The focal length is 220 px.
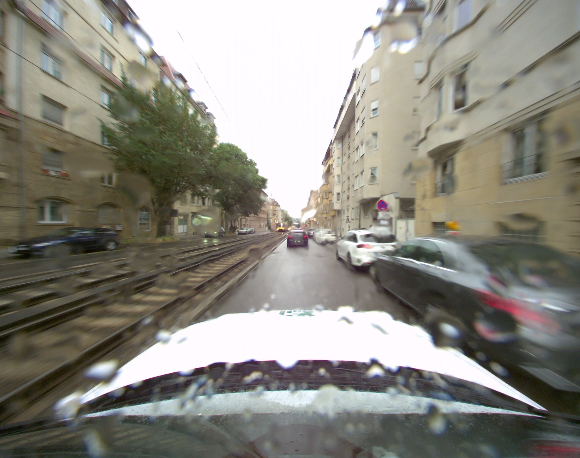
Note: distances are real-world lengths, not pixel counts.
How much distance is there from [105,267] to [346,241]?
379 inches

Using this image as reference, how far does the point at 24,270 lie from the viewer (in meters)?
7.56

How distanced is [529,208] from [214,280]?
30.6 feet

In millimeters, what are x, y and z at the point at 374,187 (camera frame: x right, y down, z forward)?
(6525, -3192, 17623)

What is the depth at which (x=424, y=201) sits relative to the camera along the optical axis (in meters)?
11.2

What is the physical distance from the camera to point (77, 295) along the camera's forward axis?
4.88 metres

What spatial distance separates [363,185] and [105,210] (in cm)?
2238

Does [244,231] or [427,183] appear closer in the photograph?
[427,183]

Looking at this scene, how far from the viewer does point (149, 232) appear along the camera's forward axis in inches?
947

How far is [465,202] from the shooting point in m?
8.43

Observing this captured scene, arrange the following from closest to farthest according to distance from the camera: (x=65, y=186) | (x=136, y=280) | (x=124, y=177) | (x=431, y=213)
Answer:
(x=136, y=280), (x=431, y=213), (x=65, y=186), (x=124, y=177)

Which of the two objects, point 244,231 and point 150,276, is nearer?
point 150,276

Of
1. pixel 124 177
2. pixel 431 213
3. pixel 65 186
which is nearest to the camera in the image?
pixel 431 213

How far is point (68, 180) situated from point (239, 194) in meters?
23.0

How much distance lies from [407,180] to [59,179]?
2515 cm

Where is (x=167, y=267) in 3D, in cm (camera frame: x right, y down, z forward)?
(-504, 157, 861)

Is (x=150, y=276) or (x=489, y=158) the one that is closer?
(x=150, y=276)

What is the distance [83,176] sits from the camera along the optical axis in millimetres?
16440

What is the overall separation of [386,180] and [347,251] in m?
10.8

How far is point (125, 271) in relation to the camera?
325 inches

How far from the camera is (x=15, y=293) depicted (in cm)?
529

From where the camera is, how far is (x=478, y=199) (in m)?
7.82

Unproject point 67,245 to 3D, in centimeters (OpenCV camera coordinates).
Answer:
(-1166, 89, 1114)
